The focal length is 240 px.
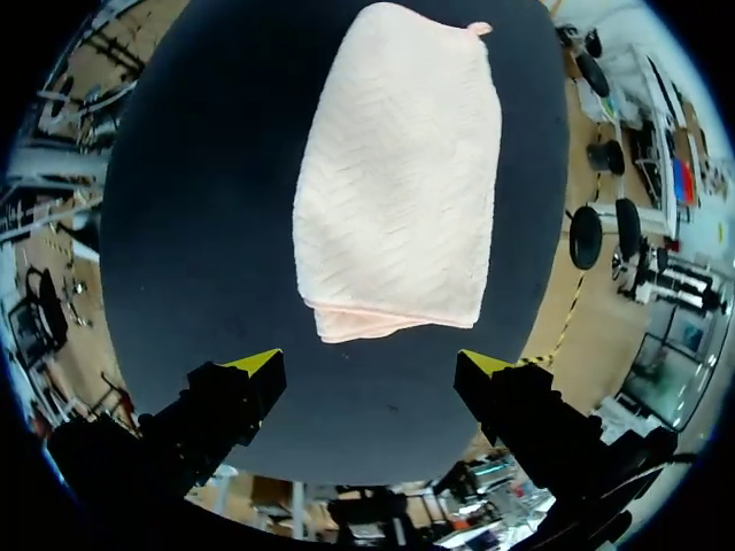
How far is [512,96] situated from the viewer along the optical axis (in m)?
0.23

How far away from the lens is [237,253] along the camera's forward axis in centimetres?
22.8

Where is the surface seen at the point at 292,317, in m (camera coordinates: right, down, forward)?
(-0.089, 0.050, 0.253)

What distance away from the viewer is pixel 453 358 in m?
0.30

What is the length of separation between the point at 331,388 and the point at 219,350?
0.15 meters

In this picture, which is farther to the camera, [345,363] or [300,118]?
[345,363]

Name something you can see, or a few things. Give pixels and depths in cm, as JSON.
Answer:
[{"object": "towel", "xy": [396, 185], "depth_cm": 21.6}]

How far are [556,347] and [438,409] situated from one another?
163.8 centimetres

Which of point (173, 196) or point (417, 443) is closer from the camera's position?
point (173, 196)

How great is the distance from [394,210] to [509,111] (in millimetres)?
223

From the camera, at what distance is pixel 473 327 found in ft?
0.95

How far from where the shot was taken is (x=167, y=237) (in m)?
0.21

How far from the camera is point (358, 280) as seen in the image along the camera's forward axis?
0.21 metres

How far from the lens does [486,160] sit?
0.23 metres

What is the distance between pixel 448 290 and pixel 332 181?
15.1 cm

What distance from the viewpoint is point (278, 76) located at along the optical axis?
18.5 cm

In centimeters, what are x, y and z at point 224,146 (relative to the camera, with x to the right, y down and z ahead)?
(-15.9, -13.5, 19.7)
